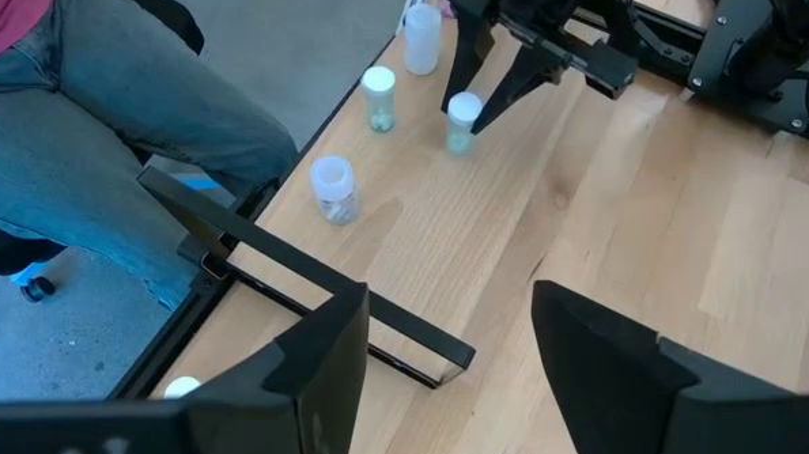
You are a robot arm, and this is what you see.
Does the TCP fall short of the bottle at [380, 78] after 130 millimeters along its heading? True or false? true
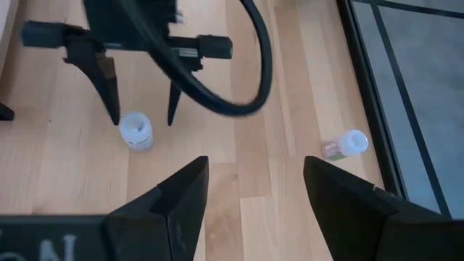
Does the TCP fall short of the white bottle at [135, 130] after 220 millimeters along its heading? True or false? false
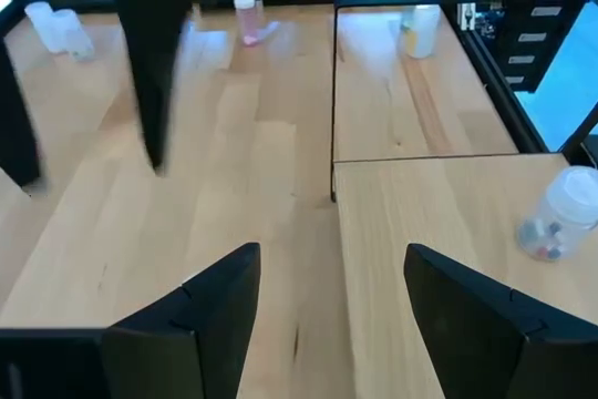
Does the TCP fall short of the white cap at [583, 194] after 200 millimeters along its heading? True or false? false
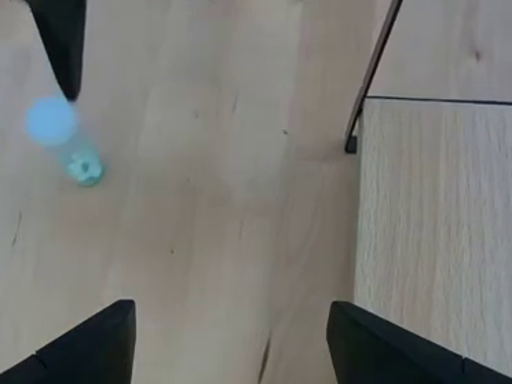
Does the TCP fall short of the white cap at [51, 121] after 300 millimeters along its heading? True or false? false
